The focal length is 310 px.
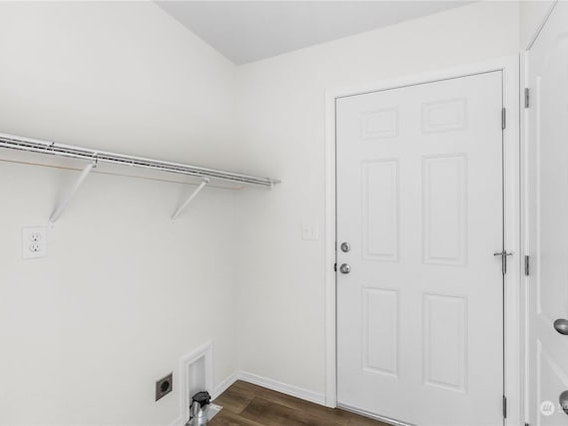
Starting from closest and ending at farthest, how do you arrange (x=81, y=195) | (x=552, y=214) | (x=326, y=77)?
(x=552, y=214)
(x=81, y=195)
(x=326, y=77)

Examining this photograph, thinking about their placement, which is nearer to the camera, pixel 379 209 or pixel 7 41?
pixel 7 41

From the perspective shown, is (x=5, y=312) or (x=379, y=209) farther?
(x=379, y=209)

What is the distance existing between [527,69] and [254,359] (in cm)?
238

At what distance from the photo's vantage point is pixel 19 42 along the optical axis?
1.15 m

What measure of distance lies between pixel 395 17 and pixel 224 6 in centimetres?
96

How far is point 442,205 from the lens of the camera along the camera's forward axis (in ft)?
5.46

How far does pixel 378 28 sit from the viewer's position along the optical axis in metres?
1.82

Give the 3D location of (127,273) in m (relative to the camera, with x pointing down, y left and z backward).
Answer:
(0.30, 0.77, -1.54)

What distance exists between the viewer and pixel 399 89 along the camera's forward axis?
1764 mm

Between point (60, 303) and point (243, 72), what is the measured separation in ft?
6.04

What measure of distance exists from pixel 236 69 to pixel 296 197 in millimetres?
1087

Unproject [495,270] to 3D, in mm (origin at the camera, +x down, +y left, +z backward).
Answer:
(299, -1092, -1546)

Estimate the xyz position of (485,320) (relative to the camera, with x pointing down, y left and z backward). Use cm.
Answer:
(56, -106, -157)

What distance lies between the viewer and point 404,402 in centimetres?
178

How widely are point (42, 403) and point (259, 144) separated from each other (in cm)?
177

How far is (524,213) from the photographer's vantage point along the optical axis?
1.45 m

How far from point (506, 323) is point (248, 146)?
1.90 metres

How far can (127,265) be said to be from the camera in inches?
60.4

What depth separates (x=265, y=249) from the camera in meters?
2.22

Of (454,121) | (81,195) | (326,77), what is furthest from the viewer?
(326,77)

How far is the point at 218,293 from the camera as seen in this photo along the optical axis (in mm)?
2152
